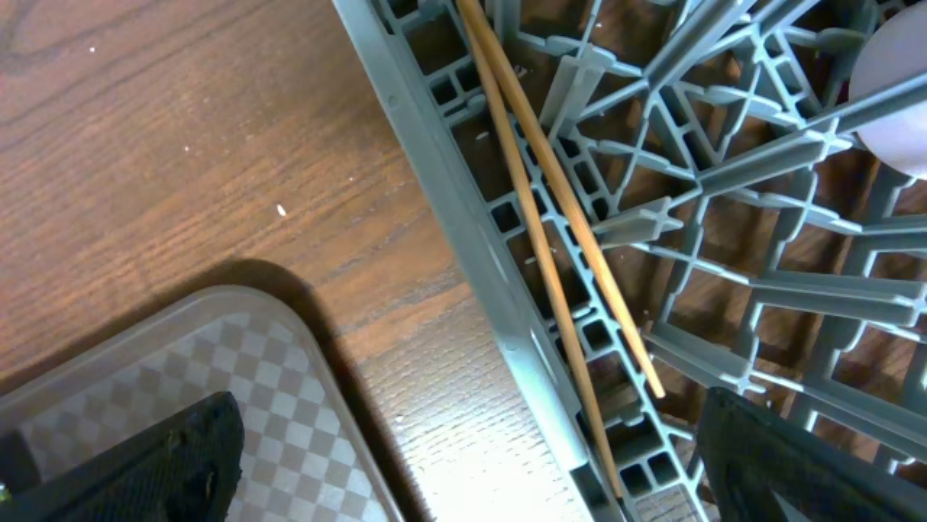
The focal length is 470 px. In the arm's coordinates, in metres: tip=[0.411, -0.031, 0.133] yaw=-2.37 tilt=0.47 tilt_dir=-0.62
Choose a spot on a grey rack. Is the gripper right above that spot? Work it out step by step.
Grey rack: at (452, 103)
Spot straight below the gripper: (486, 339)
Offset right in the picture ≈ -0.015 m
Offset up in the picture ≈ 0.109 m
Picture right, in the arm's axes = (cos(yaw), sin(yaw)) = (cos(-2.37), sin(-2.37)) = (-0.717, -0.697)
Picture up, in the arm's axes = (-sin(yaw), cos(yaw)) = (0.697, -0.717)
Move = offset right * picture right + offset up * picture up = -0.015 * (-0.717, -0.697) + 0.109 * (0.697, -0.717) = (0.087, -0.068) m
Goal = tip + move = (0.411, -0.031) + (0.087, -0.068) = (0.498, -0.099) m
Distance to move = sqrt(0.087^2 + (-0.068)^2) = 0.110 m
Lined up (within 0.02 m)? 0.110 >= 0.02, so no
